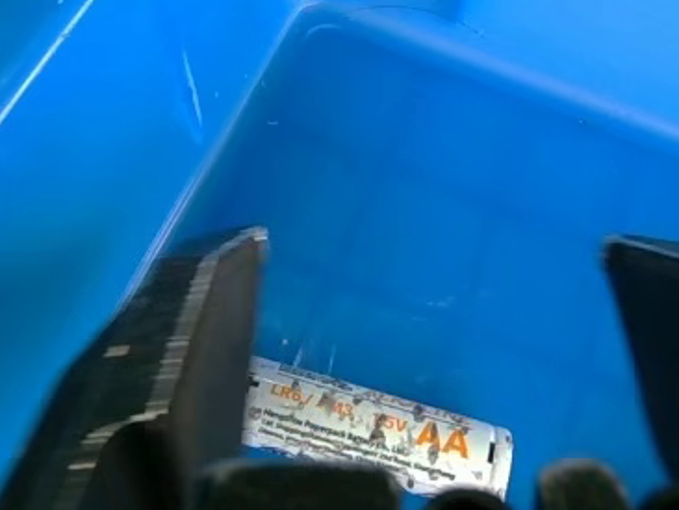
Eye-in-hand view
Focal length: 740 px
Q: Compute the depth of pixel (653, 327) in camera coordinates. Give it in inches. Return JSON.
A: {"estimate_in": 3.5}
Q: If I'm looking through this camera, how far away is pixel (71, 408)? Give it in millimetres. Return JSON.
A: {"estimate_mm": 67}
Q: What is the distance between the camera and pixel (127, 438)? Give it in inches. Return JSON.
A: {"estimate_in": 2.5}
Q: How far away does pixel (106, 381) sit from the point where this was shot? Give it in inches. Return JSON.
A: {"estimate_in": 2.7}
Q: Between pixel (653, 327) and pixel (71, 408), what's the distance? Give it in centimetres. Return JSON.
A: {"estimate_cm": 6.6}
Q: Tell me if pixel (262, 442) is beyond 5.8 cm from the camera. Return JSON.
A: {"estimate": true}
